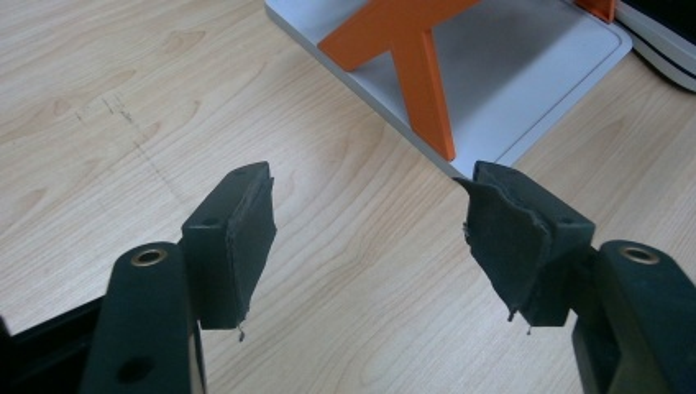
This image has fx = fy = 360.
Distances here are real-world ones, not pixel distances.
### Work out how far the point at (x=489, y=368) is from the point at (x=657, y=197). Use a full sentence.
The point at (x=657, y=197) lies at a distance from the point at (x=489, y=368) of about 19.1 centimetres.

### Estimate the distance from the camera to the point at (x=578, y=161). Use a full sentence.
The camera is separated from the point at (x=578, y=161) by 27.7 centimetres.

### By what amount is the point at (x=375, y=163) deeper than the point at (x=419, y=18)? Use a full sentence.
Taking the point at (x=419, y=18) as the reference, the point at (x=375, y=163) is farther away by 6.5 centimetres.

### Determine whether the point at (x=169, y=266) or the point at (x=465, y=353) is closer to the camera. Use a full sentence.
Comparing the point at (x=169, y=266) and the point at (x=465, y=353), the smaller distance from the camera belongs to the point at (x=169, y=266).

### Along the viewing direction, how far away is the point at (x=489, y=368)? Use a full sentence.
The camera sees the point at (x=489, y=368) at a depth of 20.7 centimetres.

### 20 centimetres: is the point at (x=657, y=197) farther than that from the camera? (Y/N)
Y

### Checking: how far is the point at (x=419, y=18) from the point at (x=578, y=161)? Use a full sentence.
The point at (x=419, y=18) and the point at (x=578, y=161) are 17.7 centimetres apart.

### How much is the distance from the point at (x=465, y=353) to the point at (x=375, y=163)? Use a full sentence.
The actual distance between the point at (x=465, y=353) and the point at (x=375, y=163) is close to 13.7 centimetres.

